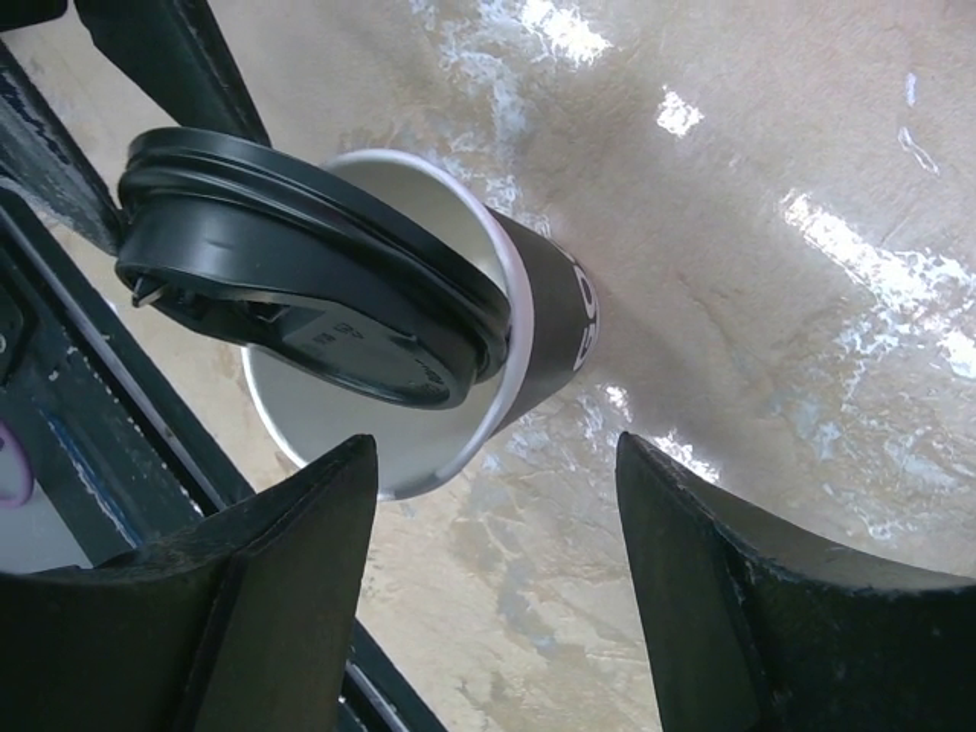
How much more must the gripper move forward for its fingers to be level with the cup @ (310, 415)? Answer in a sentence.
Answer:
Along where the gripper points, the separation between its tips and the cup @ (310, 415) is 2.0 centimeters.
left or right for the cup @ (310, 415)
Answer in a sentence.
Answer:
Relative to the gripper, the cup @ (310, 415) is on the left.
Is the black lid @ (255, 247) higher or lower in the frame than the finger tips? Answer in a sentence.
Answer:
The black lid @ (255, 247) is higher in the frame.
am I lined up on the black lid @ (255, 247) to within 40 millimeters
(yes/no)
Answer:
no
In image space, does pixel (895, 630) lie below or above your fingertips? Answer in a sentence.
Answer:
In the photo, pixel (895, 630) is below the fingertips.
